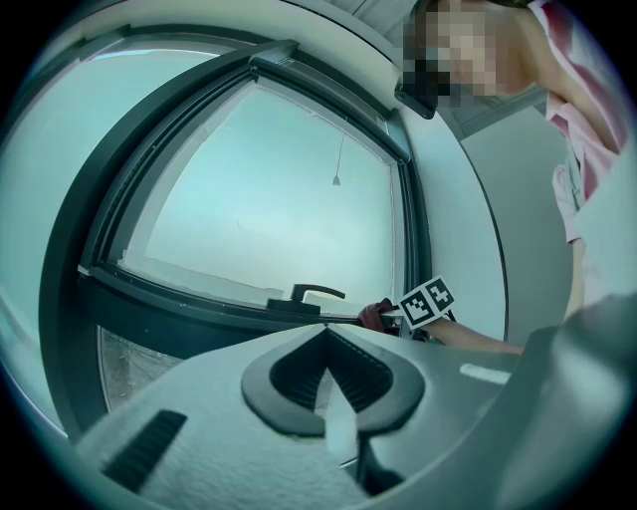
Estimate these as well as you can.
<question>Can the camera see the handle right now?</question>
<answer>yes</answer>
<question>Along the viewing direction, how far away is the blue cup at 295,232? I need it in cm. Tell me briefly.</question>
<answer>I can't see the blue cup here.</answer>
